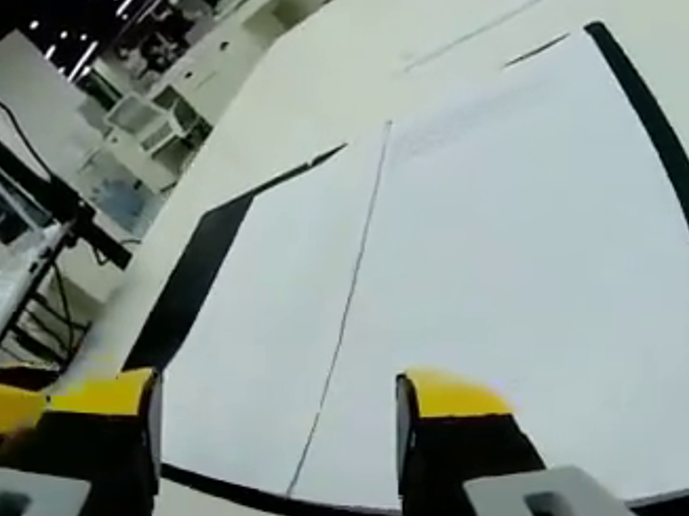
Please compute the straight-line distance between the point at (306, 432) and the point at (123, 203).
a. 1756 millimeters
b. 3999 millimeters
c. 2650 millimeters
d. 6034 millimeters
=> b.
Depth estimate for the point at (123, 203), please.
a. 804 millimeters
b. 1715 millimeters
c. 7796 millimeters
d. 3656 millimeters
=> d.
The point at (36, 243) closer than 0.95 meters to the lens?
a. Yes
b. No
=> a.
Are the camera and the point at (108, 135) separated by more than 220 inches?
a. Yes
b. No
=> b.
